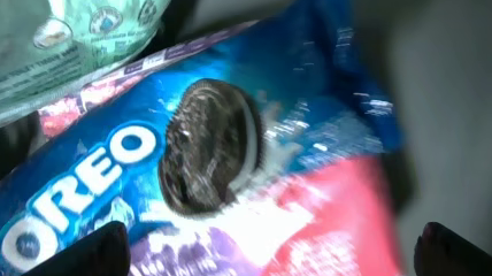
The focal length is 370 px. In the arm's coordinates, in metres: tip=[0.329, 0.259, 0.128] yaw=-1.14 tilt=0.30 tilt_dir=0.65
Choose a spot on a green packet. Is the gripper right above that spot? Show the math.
Green packet: at (22, 30)
Spot straight below the gripper: (274, 183)
Gap right in the picture: about -0.081 m
Gap up in the picture: about 0.055 m
Picture right, in the arm's axes = (cos(yaw), sin(yaw)) = (cos(-1.14), sin(-1.14)) = (0.418, -0.909)
Picture up, in the arm's axes = (-sin(yaw), cos(yaw)) = (0.909, 0.418)
Move = gap right * picture right + gap up * picture up = -0.081 * (0.418, -0.909) + 0.055 * (0.909, 0.418) = (0.016, 0.097) m
Goal = tip + move = (0.329, 0.259) + (0.016, 0.097) = (0.345, 0.356) m
Length of the move = sqrt(0.016^2 + 0.097^2) = 0.098 m
Lined up (within 0.02 m)? 0.098 >= 0.02, so no
